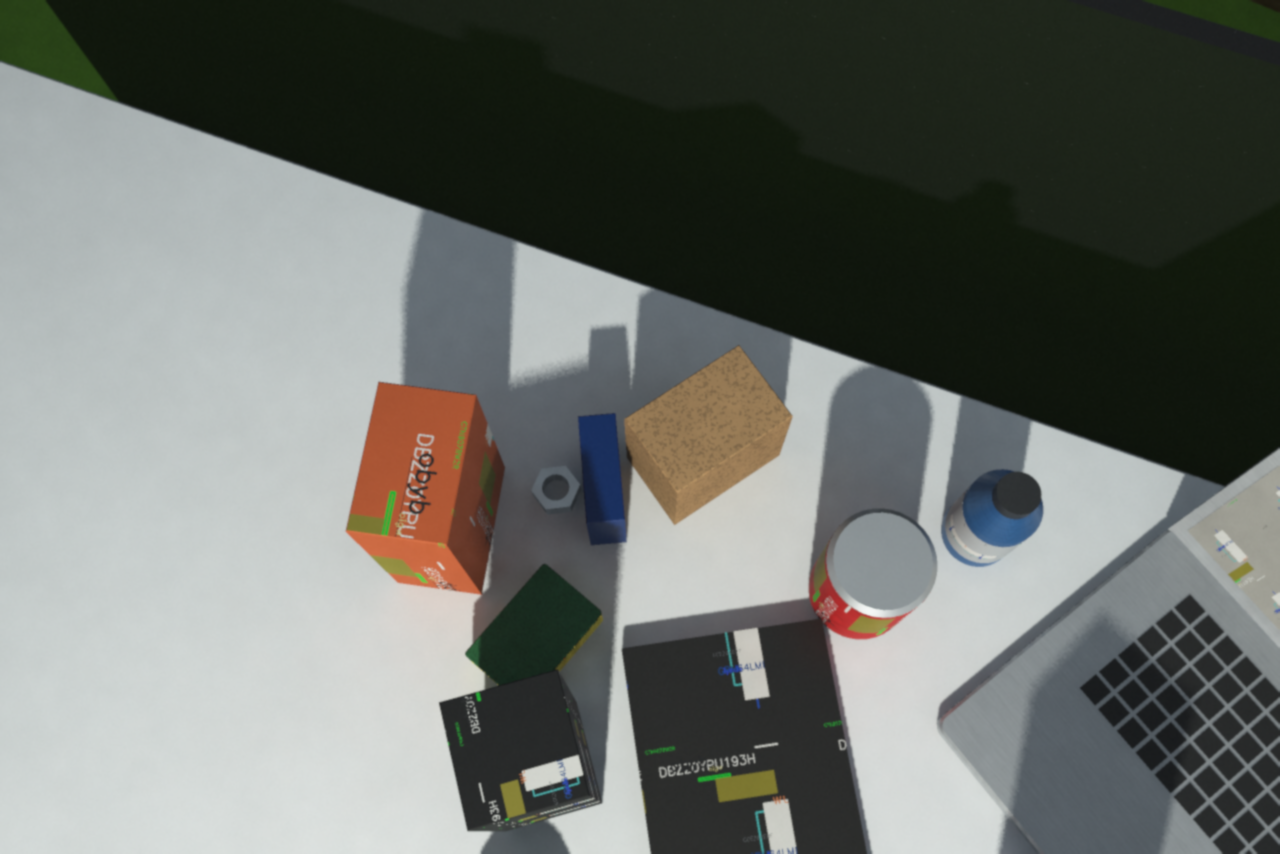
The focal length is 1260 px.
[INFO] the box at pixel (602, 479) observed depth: 895 mm
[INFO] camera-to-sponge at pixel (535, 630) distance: 899 mm
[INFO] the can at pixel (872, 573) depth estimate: 834 mm
